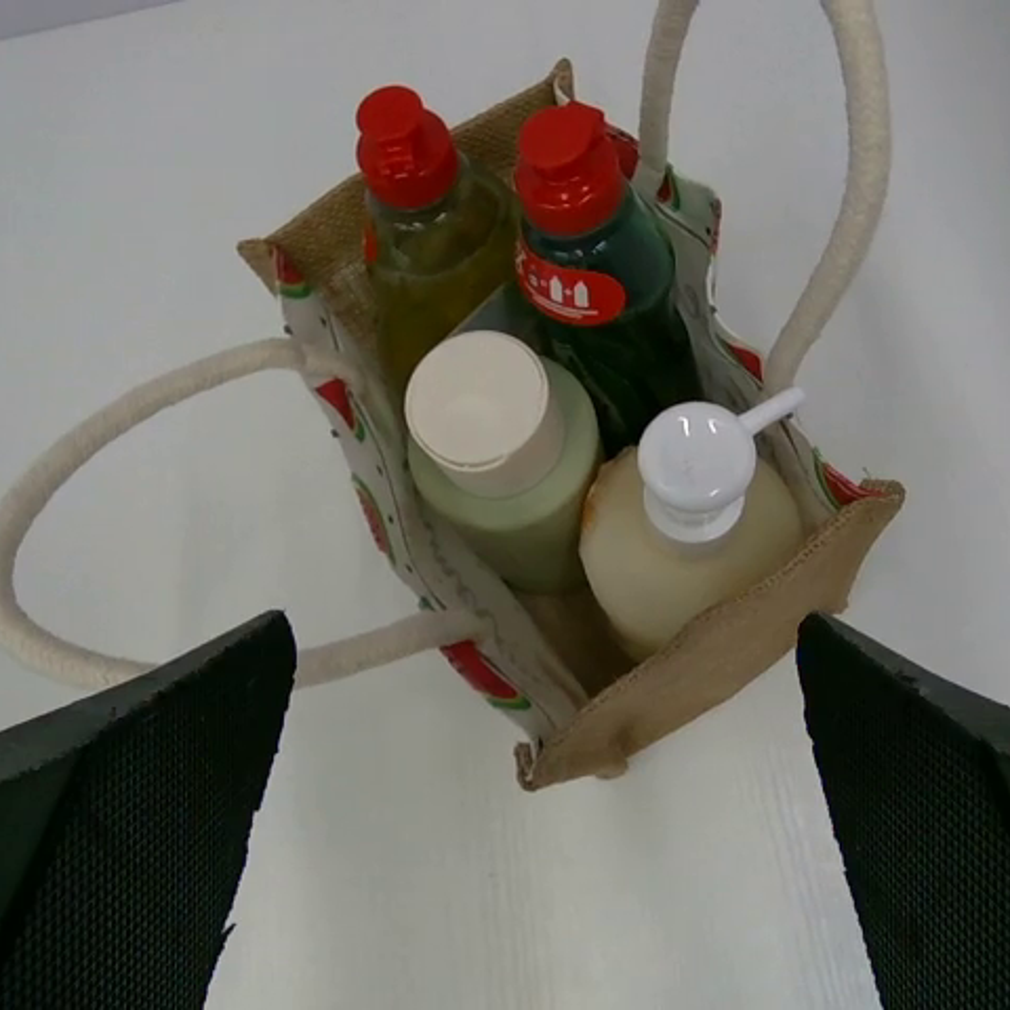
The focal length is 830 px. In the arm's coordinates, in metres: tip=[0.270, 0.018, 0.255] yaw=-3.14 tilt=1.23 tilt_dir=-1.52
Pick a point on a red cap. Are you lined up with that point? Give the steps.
Red cap: pixel (405, 148)
Going straight down, the gripper lands at: (590, 694)
Error right in the image: about -0.048 m
Error up in the image: about 0.150 m
Image right, in the arm's axes = (cos(yaw), sin(yaw)) = (cos(-3.14), sin(-3.14)) = (-1.000, -0.002)
Image up, in the arm's axes = (-sin(yaw), cos(yaw)) = (0.002, -1.000)
Move = error right * image right + error up * image up = -0.048 * (-1.000, -0.002) + 0.150 * (0.002, -1.000) = (0.048, -0.150) m
Goal = tip + move = (0.270, 0.018) + (0.048, -0.150) = (0.318, -0.132) m
Length of the move = sqrt(0.048^2 + (-0.150)^2) = 0.157 m
Lined up (within 0.02 m)? 0.157 >= 0.02, so no
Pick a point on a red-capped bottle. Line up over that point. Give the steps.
Red-capped bottle: pixel (596, 257)
Going straight down, the gripper lands at: (590, 694)
Error right in the image: about 0.006 m
Error up in the image: about 0.124 m
Image right, in the arm's axes = (cos(yaw), sin(yaw)) = (cos(-3.14), sin(-3.14)) = (-1.000, -0.002)
Image up, in the arm's axes = (-sin(yaw), cos(yaw)) = (0.002, -1.000)
Move = error right * image right + error up * image up = 0.006 * (-1.000, -0.002) + 0.124 * (0.002, -1.000) = (-0.006, -0.124) m
Goal = tip + move = (0.270, 0.018) + (-0.006, -0.124) = (0.264, -0.106) m
Length of the move = sqrt((-0.006)^2 + (-0.124)^2) = 0.124 m
Lined up before the move (within 0.02 m)? 0.124 >= 0.02, so no
